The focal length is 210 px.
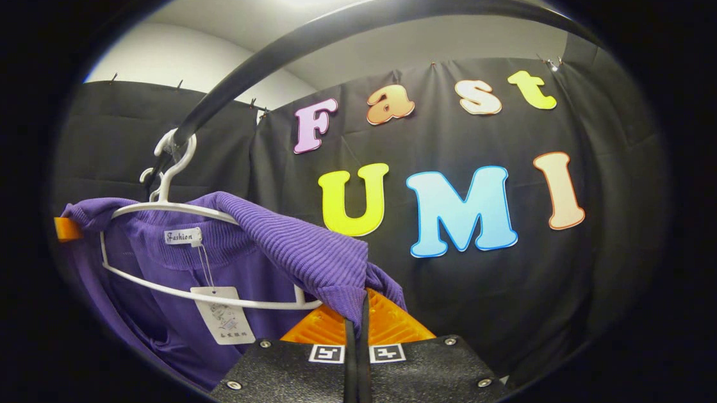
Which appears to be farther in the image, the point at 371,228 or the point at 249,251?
the point at 371,228

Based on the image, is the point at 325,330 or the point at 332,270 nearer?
the point at 325,330

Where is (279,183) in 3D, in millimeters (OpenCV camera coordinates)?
(-478, -121, 1175)

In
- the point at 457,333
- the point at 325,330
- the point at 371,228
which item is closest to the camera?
the point at 325,330

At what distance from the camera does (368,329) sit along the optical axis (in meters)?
0.090

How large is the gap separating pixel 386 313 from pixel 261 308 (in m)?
0.141

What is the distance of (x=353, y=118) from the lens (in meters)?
1.036

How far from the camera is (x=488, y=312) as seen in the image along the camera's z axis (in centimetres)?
49.5

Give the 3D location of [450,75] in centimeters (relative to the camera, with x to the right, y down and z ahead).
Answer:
(48.2, -73.8, 80.2)

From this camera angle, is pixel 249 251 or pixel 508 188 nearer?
pixel 249 251

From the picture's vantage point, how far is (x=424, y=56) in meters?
1.954

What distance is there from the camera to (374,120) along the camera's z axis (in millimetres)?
965

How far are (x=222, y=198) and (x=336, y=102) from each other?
45.94 inches

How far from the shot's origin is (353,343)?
0.077m

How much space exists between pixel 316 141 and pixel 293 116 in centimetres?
37.5

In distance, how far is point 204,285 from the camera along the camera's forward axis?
161 mm

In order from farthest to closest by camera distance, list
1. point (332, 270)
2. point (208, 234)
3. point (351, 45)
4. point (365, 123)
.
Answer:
point (351, 45) → point (365, 123) → point (208, 234) → point (332, 270)

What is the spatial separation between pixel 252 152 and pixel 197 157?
0.437 metres

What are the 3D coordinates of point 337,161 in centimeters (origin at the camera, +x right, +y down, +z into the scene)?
(-10.7, -23.1, 101.3)

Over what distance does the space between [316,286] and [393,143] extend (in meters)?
0.868

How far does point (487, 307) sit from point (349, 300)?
685mm

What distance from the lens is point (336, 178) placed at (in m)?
0.982

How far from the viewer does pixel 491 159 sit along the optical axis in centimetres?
65.2
